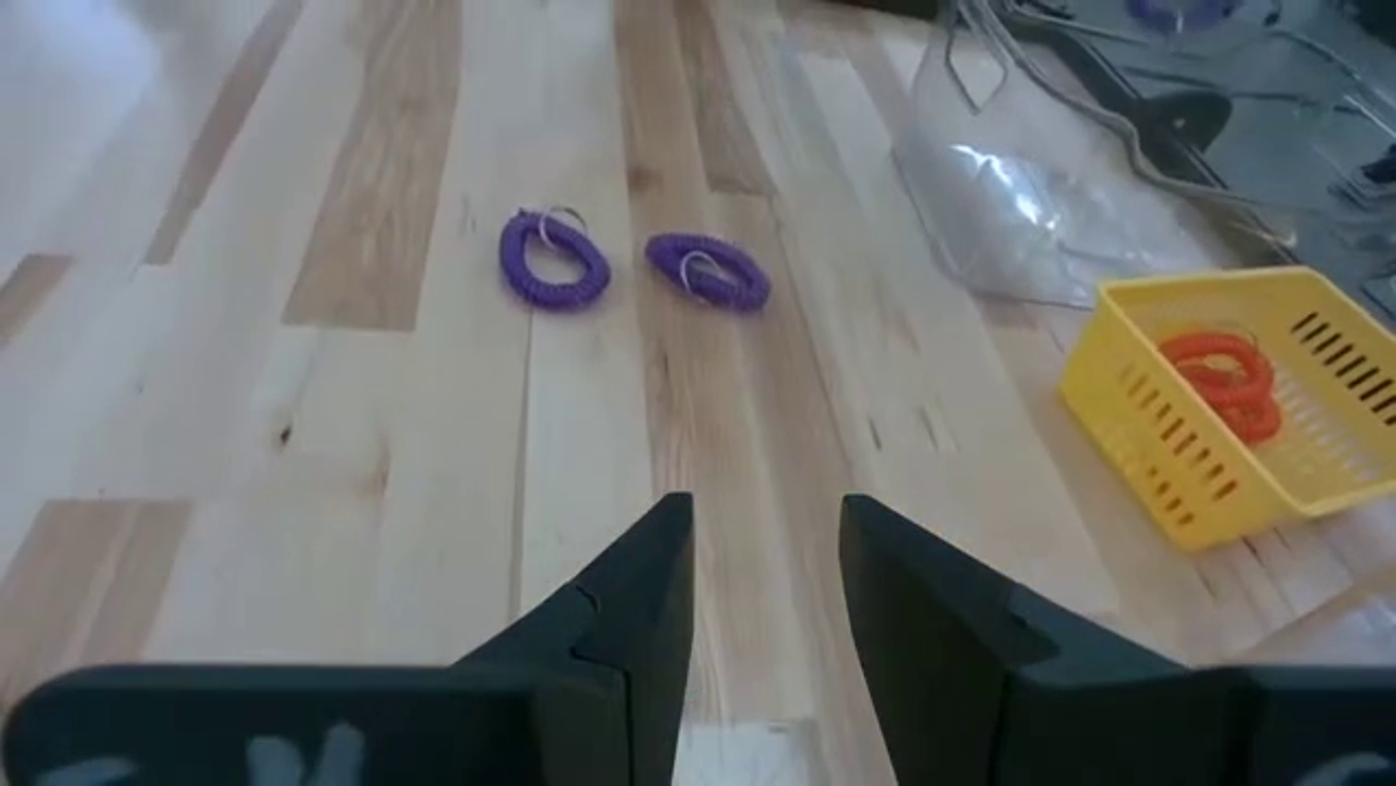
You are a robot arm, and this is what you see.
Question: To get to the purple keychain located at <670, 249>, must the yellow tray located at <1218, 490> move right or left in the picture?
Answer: Left

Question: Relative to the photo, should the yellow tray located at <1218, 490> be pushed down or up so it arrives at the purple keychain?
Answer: Up

